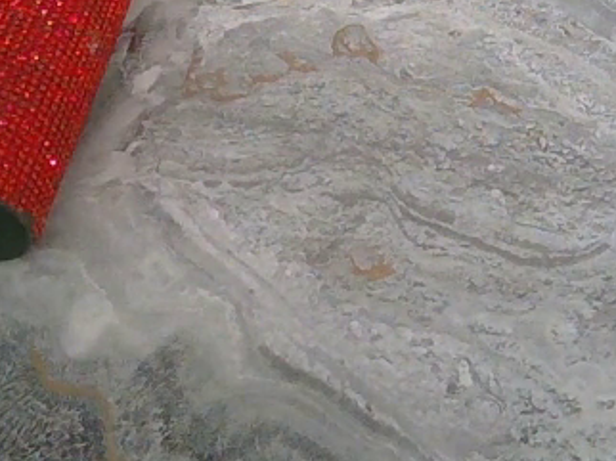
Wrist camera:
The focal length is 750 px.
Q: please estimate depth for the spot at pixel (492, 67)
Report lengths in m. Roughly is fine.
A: 0.21m
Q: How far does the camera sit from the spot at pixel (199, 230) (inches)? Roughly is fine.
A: 7in
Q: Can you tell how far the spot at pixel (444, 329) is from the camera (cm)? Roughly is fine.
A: 17cm
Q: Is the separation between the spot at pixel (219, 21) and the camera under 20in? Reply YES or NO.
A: YES
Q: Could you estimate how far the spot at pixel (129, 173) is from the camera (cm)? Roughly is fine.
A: 19cm
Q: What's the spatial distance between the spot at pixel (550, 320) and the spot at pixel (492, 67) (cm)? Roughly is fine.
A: 8cm
